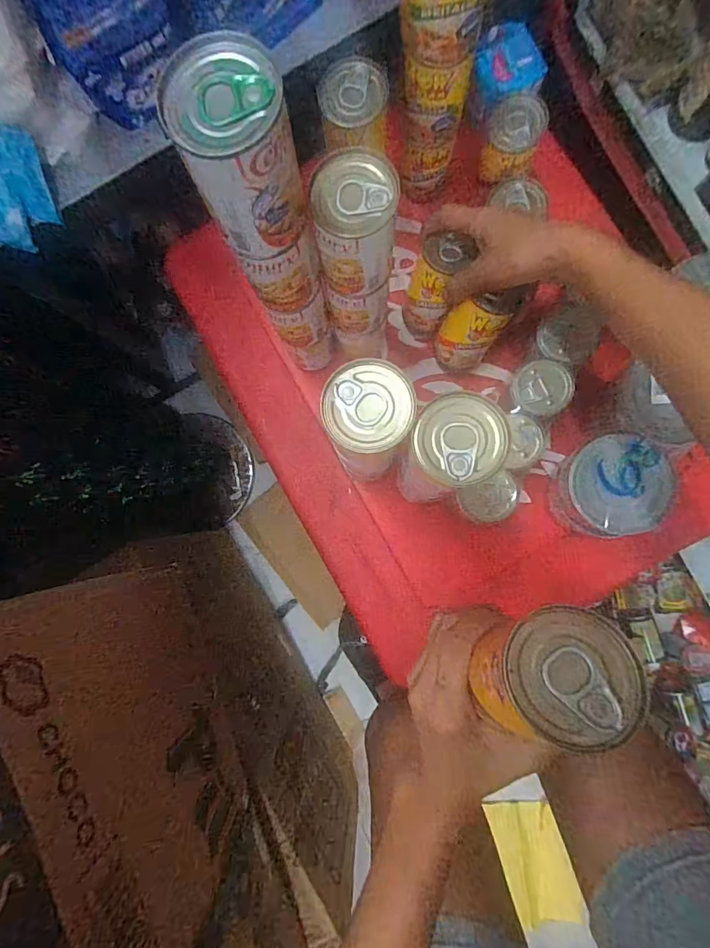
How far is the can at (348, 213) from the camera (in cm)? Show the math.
Edges: (354, 148), (354, 295)
True span ≈ 9.6 cm
Span in pixels = 295 - 148 = 147 px
Focal length ≈ 460 px
Depth = focal length × true span / span in pixels = 460 × 9.6 / 147 = 30.0 cm
